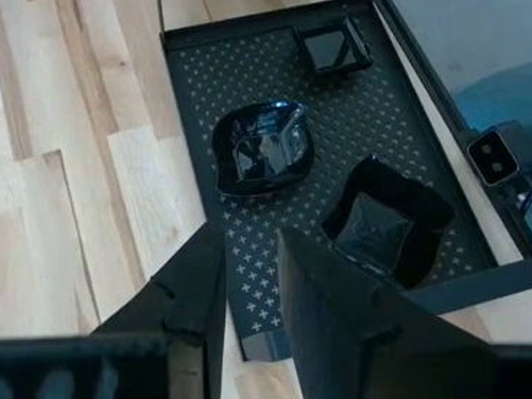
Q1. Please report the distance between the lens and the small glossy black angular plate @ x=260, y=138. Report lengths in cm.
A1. 41.2 cm

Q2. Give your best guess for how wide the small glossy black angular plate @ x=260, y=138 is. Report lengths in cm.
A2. 8.6 cm

